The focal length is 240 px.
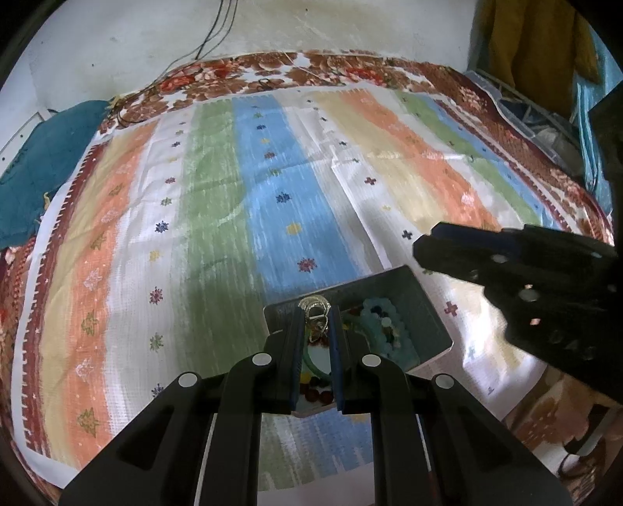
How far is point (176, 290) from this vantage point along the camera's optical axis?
0.798 ft

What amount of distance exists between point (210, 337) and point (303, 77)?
0.80 metres

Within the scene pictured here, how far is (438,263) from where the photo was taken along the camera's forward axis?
0.11 metres

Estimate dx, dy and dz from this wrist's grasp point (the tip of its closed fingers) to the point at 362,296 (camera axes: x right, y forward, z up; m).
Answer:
(0.047, 0.104, -0.005)

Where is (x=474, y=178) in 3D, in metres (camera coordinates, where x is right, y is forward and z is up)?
(0.345, 0.419, 0.172)

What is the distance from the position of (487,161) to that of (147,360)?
0.79 m

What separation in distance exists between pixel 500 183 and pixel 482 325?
40.7 centimetres

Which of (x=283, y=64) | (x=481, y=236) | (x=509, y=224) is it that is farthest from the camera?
(x=283, y=64)

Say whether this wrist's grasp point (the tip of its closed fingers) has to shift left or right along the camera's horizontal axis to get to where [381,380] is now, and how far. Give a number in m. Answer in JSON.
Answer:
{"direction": "right", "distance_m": 0.021}

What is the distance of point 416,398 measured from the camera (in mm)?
63

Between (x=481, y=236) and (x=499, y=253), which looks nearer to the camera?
(x=499, y=253)

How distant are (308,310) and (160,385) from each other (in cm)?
19.3

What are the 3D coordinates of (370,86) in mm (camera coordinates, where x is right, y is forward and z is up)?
(184, 641, 573)

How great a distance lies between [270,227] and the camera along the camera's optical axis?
31.1 centimetres

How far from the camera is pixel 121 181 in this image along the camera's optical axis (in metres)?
0.35

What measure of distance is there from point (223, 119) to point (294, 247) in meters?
0.41

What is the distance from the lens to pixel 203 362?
0.20 meters

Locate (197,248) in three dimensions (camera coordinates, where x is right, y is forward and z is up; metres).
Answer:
(-0.151, 0.281, 0.011)

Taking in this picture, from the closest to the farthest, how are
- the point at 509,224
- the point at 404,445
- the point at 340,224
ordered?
the point at 404,445 < the point at 340,224 < the point at 509,224

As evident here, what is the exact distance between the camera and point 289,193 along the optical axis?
344mm

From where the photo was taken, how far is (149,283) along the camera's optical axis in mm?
244

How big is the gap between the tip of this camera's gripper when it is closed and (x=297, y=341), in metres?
0.04

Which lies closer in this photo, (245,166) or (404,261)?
(404,261)

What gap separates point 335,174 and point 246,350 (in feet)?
0.94

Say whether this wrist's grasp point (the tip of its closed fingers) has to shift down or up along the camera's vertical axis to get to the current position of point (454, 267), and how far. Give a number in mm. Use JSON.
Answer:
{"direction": "up", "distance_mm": 30}

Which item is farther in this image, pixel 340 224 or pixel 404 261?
pixel 340 224

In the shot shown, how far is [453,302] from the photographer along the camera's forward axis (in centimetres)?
24.8
